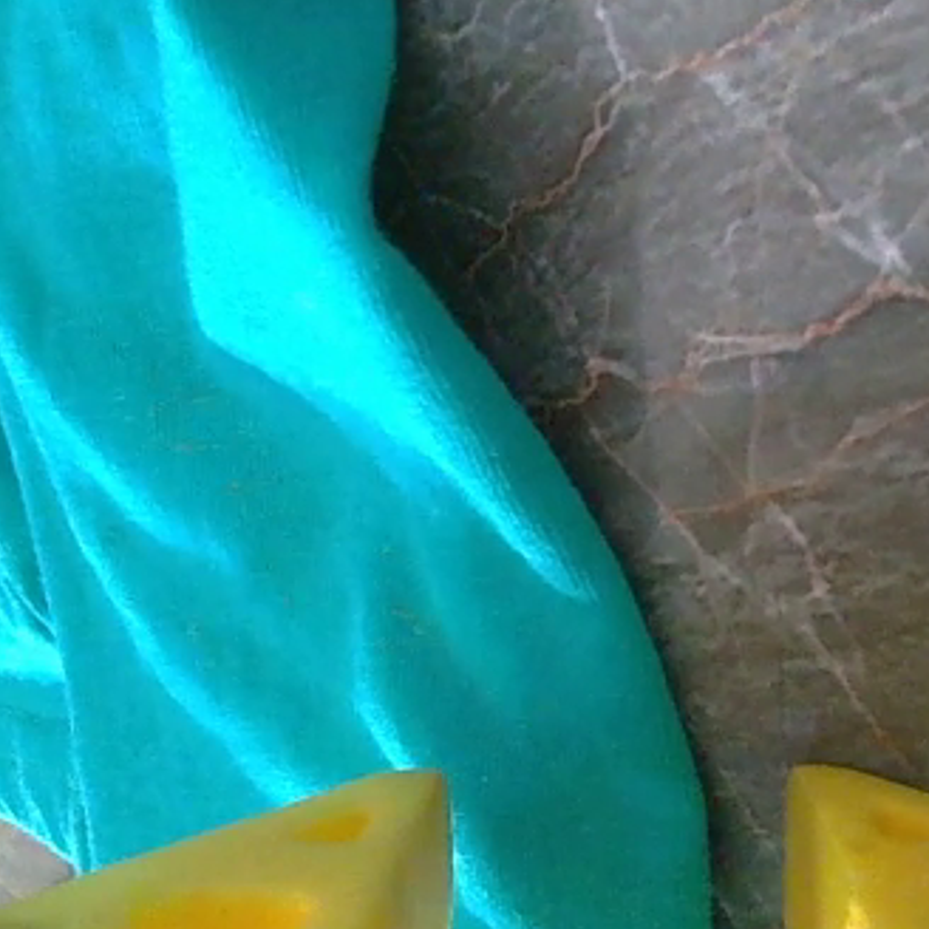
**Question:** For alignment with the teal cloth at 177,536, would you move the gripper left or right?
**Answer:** left

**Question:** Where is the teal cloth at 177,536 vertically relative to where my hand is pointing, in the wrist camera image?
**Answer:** up by 0.7 cm

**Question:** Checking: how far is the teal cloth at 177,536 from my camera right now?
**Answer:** 12.0 cm

